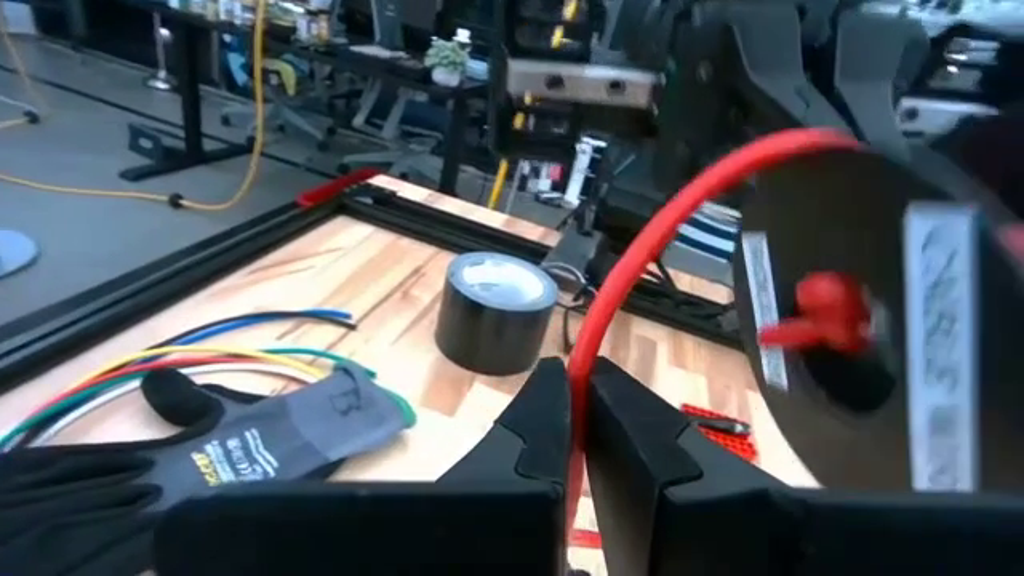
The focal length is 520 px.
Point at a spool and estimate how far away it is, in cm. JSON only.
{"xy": [500, 296], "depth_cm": 46.0}
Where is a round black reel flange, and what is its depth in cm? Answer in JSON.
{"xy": [829, 200], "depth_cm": 11.9}
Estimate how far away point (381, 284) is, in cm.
57.1
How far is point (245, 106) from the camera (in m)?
3.371
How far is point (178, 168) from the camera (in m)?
2.736
